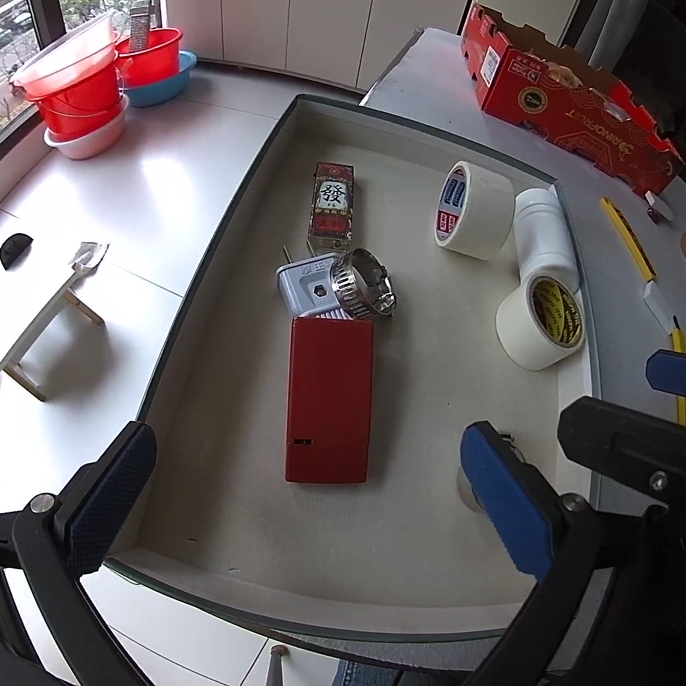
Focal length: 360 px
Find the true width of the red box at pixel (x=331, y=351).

approximately 33 mm

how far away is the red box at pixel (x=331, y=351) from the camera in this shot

approximately 145 mm

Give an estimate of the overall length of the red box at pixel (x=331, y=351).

approximately 67 mm

